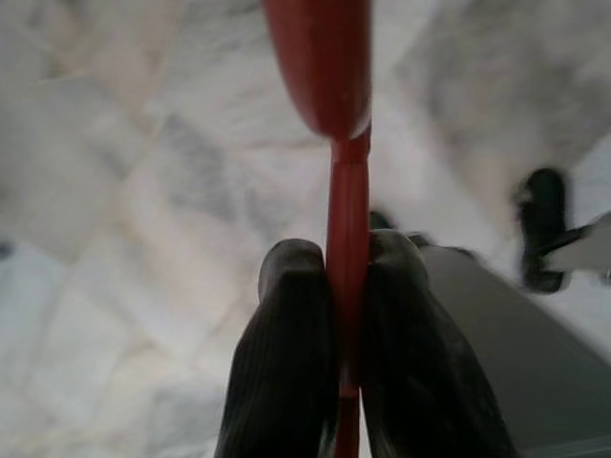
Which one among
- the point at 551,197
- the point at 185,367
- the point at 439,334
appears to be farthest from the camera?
the point at 185,367

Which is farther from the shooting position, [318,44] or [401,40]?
[401,40]

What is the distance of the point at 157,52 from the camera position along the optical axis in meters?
0.61

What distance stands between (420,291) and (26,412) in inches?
41.08

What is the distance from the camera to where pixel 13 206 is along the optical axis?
0.79m

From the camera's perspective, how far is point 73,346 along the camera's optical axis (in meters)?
0.77

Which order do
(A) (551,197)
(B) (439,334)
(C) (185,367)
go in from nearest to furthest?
(B) (439,334) → (A) (551,197) → (C) (185,367)

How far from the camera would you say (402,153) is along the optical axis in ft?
1.94

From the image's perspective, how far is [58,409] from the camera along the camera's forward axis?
80.5 cm

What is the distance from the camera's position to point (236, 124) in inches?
24.12

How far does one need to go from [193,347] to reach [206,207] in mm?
259

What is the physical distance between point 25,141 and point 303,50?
0.92 m

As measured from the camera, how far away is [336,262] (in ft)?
0.25

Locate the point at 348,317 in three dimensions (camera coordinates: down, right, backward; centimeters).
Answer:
(1.7, 0.8, -7.4)

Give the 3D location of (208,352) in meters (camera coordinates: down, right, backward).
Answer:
(0.223, -0.181, -0.695)

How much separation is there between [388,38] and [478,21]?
128 millimetres

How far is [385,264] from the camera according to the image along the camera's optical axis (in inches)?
2.99

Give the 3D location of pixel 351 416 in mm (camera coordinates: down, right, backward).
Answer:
(38, 9, -78)

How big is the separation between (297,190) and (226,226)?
5.27 inches

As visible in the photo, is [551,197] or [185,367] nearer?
[551,197]

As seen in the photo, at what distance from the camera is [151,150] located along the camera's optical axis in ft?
2.11

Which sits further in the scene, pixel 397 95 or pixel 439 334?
pixel 397 95

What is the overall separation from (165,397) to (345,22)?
81.1 centimetres
